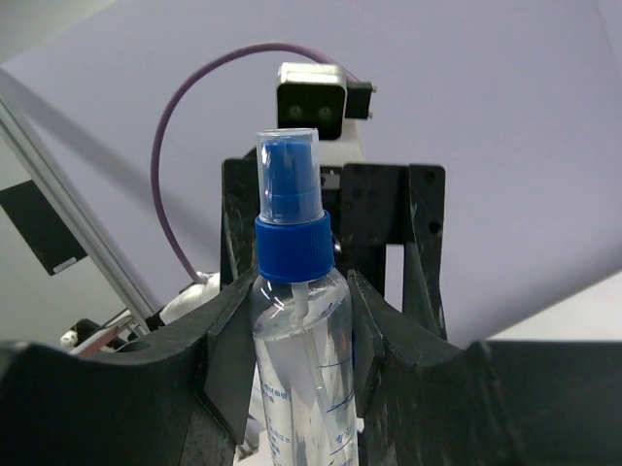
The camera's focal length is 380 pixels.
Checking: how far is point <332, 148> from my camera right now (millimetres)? From the lens, point <332, 148> is about 253mm away.
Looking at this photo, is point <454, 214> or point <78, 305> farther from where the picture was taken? For point <454, 214> versus point <78, 305>, the deeper object is point <78, 305>.
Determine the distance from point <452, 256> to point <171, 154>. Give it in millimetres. Between point <452, 256> and point <171, 154>, the distance is 602mm.
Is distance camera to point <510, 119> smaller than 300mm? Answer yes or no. no
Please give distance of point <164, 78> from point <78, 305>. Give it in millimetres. Point <164, 78> and point <78, 305> are 2015mm apart.
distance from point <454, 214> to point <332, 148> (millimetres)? The Euclidean distance from point <454, 214> to point <332, 148> measures 580mm.
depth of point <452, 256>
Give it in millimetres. The estimated depth of point <452, 256> from the camera is 789mm.
